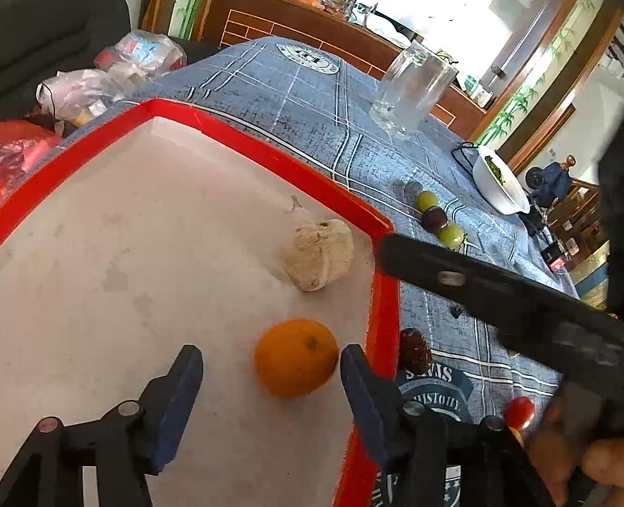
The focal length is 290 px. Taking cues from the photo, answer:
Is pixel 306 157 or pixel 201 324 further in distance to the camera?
pixel 306 157

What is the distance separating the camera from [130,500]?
0.034 m

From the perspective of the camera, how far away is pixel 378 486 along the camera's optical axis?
4.81 inches

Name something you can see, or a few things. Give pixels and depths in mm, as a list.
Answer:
- red-rimmed tray (237,138): 188 mm
- tabletop (310,104): 340 mm

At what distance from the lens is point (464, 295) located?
8.9 cm

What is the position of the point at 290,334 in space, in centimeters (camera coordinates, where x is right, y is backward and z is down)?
(-0.9, -11.7, 3.3)

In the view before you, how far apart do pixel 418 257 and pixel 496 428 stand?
0.068m

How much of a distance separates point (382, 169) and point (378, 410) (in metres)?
0.263

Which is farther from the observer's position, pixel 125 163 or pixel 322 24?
pixel 322 24

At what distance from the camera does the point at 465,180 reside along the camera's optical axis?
0.463 metres

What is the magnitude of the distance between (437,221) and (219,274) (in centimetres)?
22.0

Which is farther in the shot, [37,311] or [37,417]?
[37,311]

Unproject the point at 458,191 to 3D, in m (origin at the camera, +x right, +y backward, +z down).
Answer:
(0.227, -0.405, -0.097)

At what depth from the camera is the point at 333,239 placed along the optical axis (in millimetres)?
155

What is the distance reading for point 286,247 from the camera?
17.3 cm

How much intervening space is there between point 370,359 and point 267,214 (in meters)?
0.108

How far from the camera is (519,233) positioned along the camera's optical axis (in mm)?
413

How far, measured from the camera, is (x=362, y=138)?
280 millimetres
